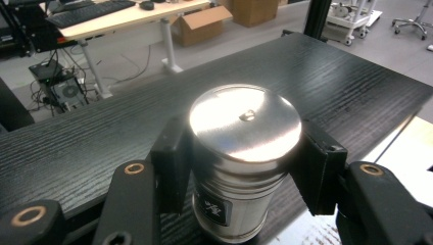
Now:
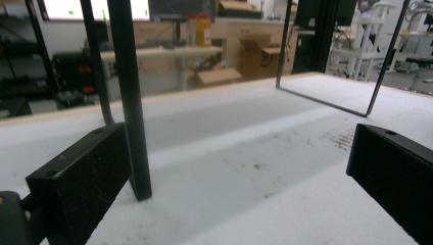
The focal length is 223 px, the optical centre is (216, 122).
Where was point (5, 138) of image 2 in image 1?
out of view
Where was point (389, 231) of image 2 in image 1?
out of view
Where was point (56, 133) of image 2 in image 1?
out of view
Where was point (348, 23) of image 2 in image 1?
out of view
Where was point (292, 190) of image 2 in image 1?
out of view
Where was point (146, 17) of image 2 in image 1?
out of view
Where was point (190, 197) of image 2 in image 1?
out of view
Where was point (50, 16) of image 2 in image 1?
out of view
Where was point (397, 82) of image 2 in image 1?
[405, 8]
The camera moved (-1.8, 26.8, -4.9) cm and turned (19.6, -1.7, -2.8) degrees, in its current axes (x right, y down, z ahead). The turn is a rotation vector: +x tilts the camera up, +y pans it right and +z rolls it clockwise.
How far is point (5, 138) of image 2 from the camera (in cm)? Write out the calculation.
In image 1: out of view, so can't triangulate
Depth by eye ≈ 26.7 cm
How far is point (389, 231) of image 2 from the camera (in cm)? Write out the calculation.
In image 1: out of view, so can't triangulate
Depth by eye ≈ 16.1 cm
